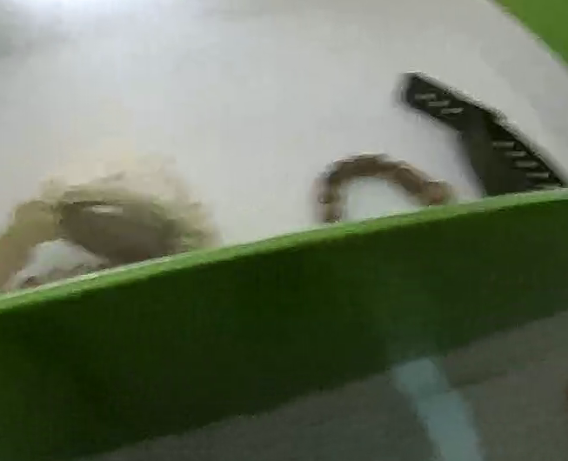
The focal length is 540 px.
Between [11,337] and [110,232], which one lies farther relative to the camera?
[110,232]

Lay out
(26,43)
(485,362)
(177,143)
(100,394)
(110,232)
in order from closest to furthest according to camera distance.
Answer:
1. (100,394)
2. (110,232)
3. (485,362)
4. (177,143)
5. (26,43)

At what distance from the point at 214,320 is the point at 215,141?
0.402ft

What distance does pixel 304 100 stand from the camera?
22.8cm

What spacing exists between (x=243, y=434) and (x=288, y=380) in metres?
0.021

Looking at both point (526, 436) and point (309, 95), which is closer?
point (526, 436)

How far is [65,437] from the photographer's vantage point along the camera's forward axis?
0.107 m

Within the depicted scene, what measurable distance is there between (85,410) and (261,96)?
6.29 inches

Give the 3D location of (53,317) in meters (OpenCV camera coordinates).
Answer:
(-0.034, 0.012, 0.072)

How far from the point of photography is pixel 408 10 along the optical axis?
0.298 m

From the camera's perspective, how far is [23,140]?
18.9cm

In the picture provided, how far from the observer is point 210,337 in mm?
95

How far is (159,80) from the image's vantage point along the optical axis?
22.3cm

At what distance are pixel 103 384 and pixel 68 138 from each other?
0.128 metres

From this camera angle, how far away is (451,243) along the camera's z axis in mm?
99

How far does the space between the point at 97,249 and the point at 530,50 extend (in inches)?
9.30

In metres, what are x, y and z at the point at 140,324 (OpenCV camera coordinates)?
(-0.023, 0.015, 0.083)

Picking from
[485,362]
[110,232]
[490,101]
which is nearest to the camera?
[110,232]

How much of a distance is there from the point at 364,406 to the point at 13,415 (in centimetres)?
9.3

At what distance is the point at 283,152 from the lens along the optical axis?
20.3 centimetres

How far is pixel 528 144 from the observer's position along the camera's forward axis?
20.9 cm

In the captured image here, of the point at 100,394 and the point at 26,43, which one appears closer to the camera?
the point at 100,394

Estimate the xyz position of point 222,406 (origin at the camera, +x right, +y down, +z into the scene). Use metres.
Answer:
(-0.015, 0.042, 0.124)
